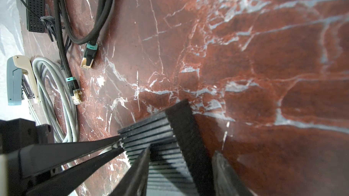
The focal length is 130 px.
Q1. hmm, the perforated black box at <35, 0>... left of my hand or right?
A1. left

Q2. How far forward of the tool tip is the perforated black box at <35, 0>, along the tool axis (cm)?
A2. 24 centimetres

